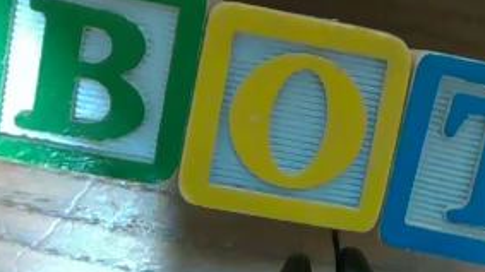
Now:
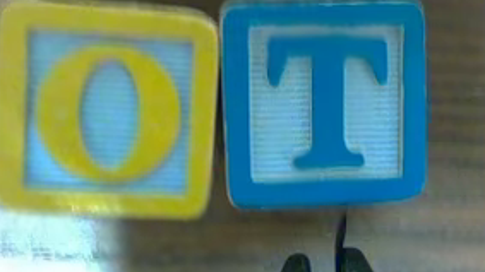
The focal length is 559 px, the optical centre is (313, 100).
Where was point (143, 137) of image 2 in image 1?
[326, 147]
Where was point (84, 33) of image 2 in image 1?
[286, 40]
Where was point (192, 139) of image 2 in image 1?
[372, 154]
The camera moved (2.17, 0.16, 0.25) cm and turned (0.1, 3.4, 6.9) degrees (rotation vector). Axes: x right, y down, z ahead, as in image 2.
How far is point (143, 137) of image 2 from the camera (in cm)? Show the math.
Match in image 1: (326, 147)
Lens distortion: small
Corrected for the turn = (326, 147) rotated by (-0.1, -3.4, -6.9) degrees = (299, 148)
Parallax in x = 299 - 143 = 156 px
Pixels from centre = 299 - 313 = -14 px
Depth = (focal length * move right - pixels from centre * move ahead) / parallax = (559 * 2.17 - (-14) * 0.25) / 156 = (1213.03 - (-3.5)) / 156 = 1216.53 / 156 = 7.8 cm
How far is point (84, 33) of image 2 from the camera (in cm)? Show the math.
Match in image 1: (286, 40)
Lens distortion: small
Corrected for the turn = (286, 40) rotated by (-0.1, -3.4, -6.9) degrees = (246, 46)
Parallax in x = 246 - 84 = 162 px
Pixels from centre = 246 - 313 = -67 px
Depth = (focal length * move right - pixels from centre * move ahead) / parallax = (559 * 2.17 - (-67) * 0.25) / 162 = (1213.03 - (-16.75)) / 162 = 1229.78 / 162 = 7.6 cm
